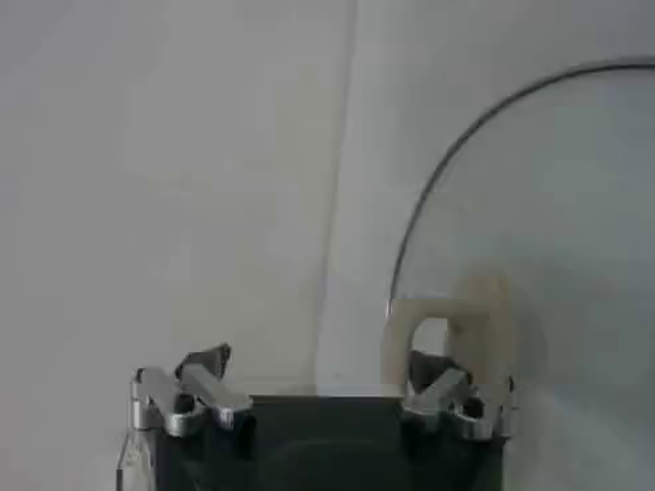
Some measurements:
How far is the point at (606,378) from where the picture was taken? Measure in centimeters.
around 17.2 centimeters

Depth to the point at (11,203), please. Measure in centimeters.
around 44.1 centimeters

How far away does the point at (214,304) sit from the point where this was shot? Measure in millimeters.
around 510 millimeters

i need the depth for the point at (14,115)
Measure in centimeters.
around 42.5 centimeters

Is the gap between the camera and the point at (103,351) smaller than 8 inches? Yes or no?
no

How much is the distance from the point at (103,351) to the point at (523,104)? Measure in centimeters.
around 48.7 centimeters

